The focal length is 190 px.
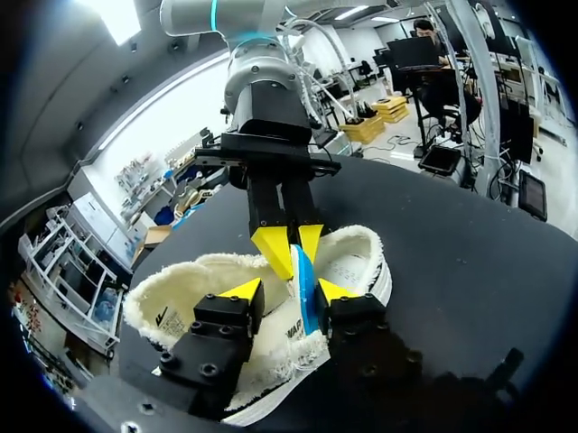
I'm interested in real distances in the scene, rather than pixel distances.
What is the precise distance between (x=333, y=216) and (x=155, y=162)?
471.3cm

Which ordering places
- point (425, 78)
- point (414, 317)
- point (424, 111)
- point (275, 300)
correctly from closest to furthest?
1. point (414, 317)
2. point (275, 300)
3. point (425, 78)
4. point (424, 111)

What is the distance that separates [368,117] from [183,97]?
3956 mm

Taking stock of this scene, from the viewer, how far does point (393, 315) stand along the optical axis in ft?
0.40

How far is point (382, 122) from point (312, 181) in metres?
2.25

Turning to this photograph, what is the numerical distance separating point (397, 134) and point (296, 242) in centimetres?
227.0

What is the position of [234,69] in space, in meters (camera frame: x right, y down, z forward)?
(-0.065, -0.162, 0.167)

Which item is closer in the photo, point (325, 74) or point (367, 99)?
point (367, 99)

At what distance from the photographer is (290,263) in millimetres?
120

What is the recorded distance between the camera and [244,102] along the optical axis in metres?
0.15

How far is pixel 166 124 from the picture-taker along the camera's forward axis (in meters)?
3.36

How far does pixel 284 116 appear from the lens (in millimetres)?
145

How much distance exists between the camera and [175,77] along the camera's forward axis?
2.90 meters

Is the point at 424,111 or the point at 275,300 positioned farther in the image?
the point at 424,111

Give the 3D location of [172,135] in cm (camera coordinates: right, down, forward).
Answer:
(-270.3, -174.7, 352.2)

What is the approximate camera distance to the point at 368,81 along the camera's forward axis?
15.115 ft

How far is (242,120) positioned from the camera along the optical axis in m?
0.14

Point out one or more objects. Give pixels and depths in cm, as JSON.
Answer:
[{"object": "thin blue insole", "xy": [307, 289], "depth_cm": 10.2}]
